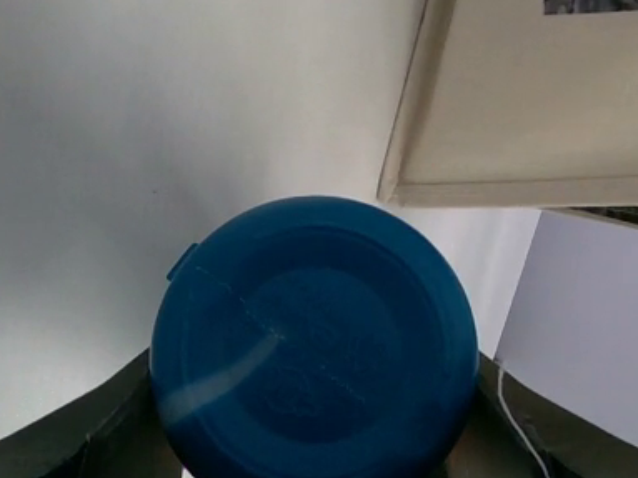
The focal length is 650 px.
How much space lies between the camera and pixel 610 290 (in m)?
0.879

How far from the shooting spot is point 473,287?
614 mm

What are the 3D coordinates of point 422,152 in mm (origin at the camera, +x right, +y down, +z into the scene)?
(52, -43, 329)

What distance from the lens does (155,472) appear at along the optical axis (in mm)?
106

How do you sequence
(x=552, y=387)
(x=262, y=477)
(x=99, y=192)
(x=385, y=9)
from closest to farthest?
1. (x=262, y=477)
2. (x=99, y=192)
3. (x=385, y=9)
4. (x=552, y=387)

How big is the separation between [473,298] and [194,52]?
1.634 feet

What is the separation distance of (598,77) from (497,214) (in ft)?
1.150

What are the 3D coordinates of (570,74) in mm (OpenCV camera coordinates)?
(101, -66, 260)

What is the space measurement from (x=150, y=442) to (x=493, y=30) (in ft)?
0.741

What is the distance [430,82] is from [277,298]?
232 mm

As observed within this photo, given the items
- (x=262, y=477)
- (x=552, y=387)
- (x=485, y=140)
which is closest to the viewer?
(x=262, y=477)

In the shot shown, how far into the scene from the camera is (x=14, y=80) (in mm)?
139

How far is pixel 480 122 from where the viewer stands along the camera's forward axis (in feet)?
0.979

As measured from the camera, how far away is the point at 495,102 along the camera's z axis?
286mm

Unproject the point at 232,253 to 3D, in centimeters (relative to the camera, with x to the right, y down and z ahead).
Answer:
(-1.4, 0.2, 10.5)

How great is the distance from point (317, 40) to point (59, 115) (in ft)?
0.372

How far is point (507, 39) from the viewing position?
26.7 cm

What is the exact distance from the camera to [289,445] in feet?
0.330

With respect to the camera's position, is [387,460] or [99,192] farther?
[99,192]

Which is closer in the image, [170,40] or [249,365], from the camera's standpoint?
[249,365]

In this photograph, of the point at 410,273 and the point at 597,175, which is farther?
the point at 597,175

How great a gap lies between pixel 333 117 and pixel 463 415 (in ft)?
0.596

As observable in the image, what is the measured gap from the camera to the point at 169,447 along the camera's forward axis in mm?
113
